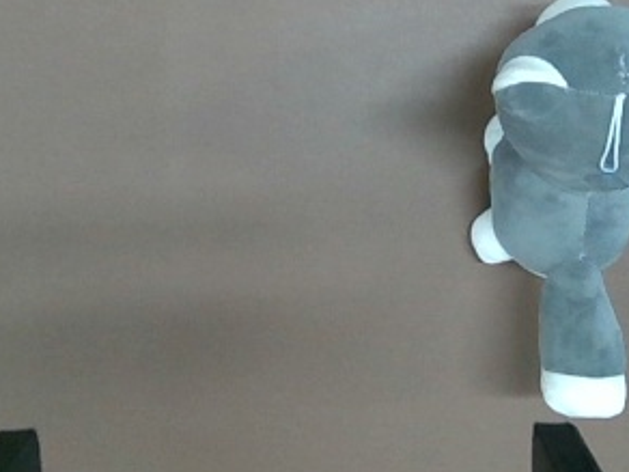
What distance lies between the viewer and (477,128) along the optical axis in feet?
2.003

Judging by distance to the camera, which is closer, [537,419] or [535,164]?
[535,164]

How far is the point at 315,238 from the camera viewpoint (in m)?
0.626

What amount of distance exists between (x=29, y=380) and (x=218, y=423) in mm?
145

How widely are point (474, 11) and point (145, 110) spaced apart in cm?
25.4

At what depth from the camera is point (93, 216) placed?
24.65 inches

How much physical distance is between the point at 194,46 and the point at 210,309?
0.195 meters

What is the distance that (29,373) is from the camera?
0.646 meters

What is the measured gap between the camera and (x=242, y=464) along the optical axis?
0.653 meters

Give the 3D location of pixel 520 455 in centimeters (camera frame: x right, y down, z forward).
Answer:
(15.6, 16.5, 64.8)

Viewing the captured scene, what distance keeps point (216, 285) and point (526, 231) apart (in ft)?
0.759

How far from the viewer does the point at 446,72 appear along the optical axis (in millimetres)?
605

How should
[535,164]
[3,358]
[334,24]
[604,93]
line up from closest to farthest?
1. [604,93]
2. [535,164]
3. [334,24]
4. [3,358]

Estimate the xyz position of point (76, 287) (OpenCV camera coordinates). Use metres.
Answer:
(-0.177, 0.037, 0.635)

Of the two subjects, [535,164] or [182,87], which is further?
[182,87]

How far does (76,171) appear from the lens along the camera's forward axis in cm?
62.1

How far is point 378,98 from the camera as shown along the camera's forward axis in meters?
0.609

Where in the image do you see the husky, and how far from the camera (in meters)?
(589, 179), 0.494 meters
